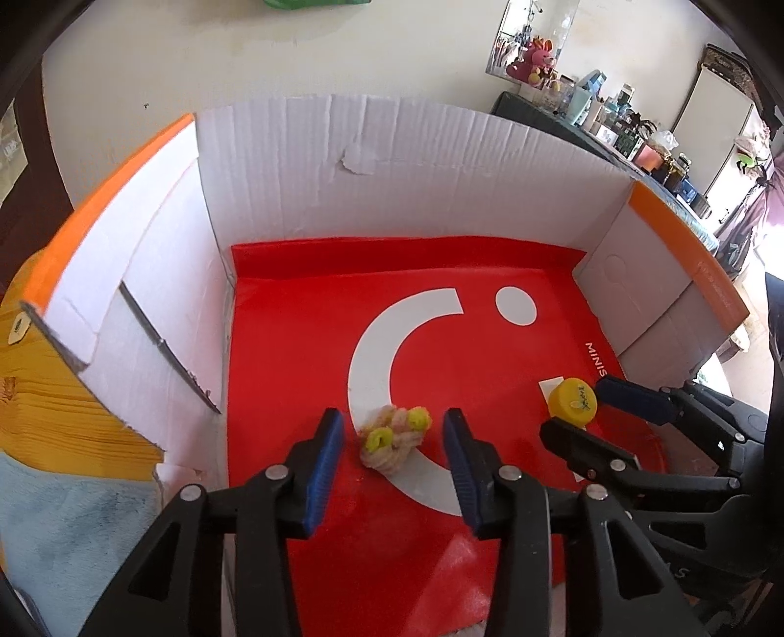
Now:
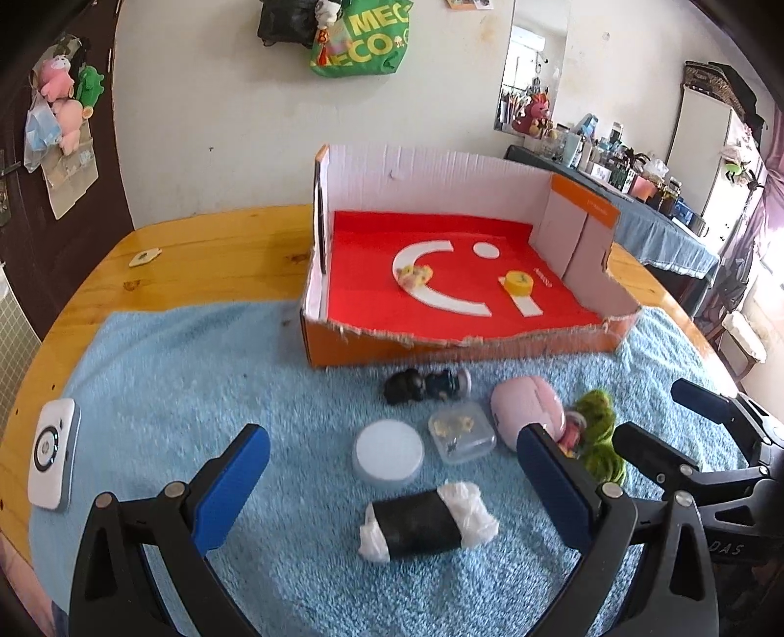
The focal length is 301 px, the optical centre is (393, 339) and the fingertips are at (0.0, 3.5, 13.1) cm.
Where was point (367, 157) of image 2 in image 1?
[287, 128]
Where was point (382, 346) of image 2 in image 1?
out of view
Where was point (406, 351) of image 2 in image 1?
out of view
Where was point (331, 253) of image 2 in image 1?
[226, 344]
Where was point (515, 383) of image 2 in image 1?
out of view
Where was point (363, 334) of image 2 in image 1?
out of view
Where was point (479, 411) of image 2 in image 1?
out of view
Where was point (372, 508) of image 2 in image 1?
out of view
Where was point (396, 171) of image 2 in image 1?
[355, 152]
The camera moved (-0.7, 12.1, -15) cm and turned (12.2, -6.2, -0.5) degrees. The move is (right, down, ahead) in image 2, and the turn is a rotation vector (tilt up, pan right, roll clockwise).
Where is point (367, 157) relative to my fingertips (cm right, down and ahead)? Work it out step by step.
Same point in image 1: (287, 128)
Lens distortion: too large to triangulate
Depth ≈ 27.0 cm
Right of the camera ≈ -2.6 cm
Down from the camera ≈ -18.9 cm
From the fingertips = (right, down, depth) - fingertips = (-2.6, -18.9, 27.0) - (0.0, 3.5, 13.1) = (-2.6, -22.4, 13.9) cm
Between the fingers? no
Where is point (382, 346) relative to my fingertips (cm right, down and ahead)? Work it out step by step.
Same point in image 1: out of view, so can't triangulate
Depth ≈ 17.3 cm
Right of the camera = (x - centre x) × depth / focal length = (382 - 393) × 17.3 / 301 = -0.6 cm
Down from the camera = (y - centre y) × depth / focal length = (346 - 339) × 17.3 / 301 = 0.4 cm
From the fingertips = (right, down, depth) - fingertips = (-0.6, 0.4, 17.3) - (0.0, 3.5, 13.1) = (-0.6, -3.1, 4.2) cm
Between the fingers? no
